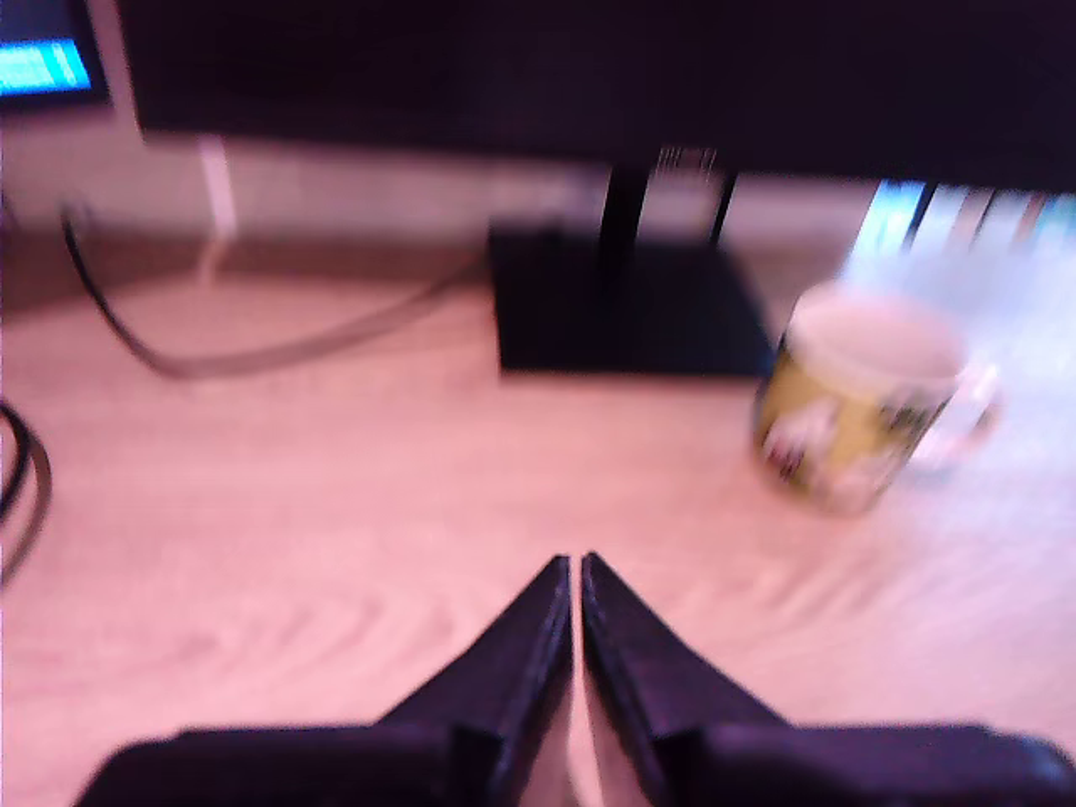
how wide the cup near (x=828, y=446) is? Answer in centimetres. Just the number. 10.9
